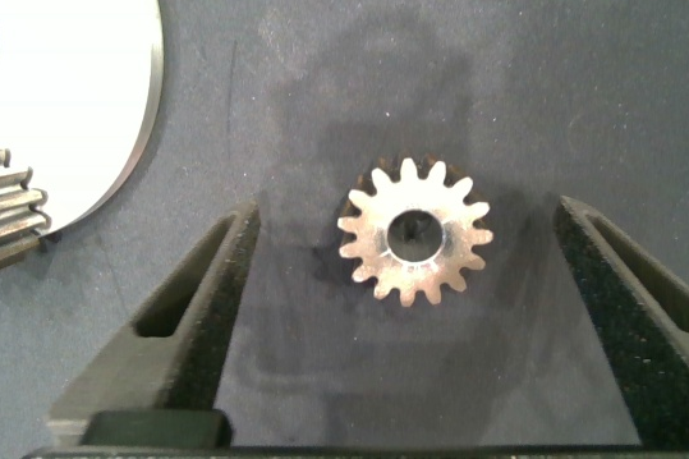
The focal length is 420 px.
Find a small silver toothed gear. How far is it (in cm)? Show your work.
Position in the image: (416, 194)
Edge pixels: (409, 158), (420, 290)
Size in pixels = sqrt((420 - 409)^2 + (290 - 158)^2) = 132 px
Real size: about 3.6 cm
Depth = focal length * real size / size in pixels = 420 * 3.6 / 132 = 11.5 cm
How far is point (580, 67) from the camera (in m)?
0.12
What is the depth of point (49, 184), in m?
0.13
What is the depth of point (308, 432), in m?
0.16
